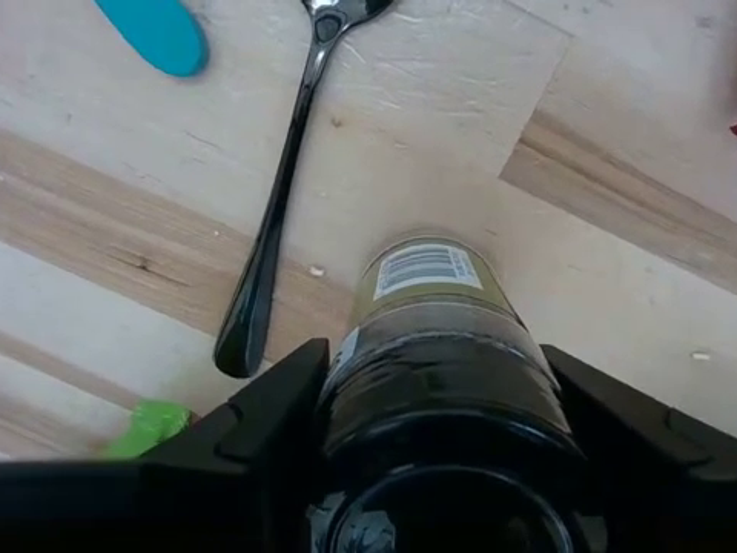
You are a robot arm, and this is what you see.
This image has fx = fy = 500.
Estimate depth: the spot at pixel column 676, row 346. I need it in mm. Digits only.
160
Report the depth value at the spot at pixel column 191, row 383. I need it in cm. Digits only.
18.3
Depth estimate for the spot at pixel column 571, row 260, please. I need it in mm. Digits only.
155
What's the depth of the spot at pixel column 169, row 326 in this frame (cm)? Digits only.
17.7
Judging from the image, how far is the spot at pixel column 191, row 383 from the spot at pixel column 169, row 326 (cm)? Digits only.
2.3
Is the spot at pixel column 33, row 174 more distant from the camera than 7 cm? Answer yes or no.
yes
